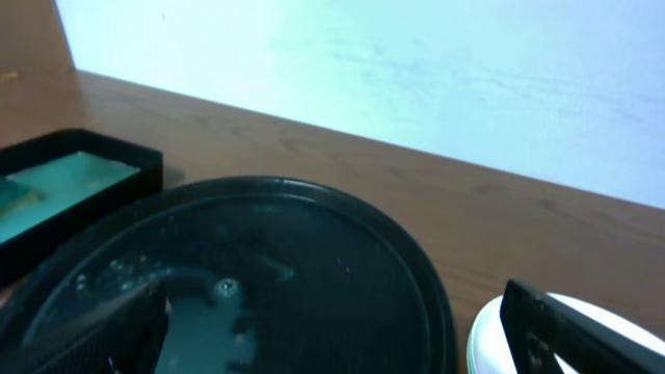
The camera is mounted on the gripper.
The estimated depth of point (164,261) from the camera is 32.7 centimetres.
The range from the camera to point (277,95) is 67.4 centimetres.
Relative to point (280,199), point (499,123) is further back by 10.4 centimetres.
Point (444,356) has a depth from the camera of 25.7 centimetres.
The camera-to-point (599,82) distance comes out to 45.7 centimetres.
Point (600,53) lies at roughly 44.4 centimetres from the camera.
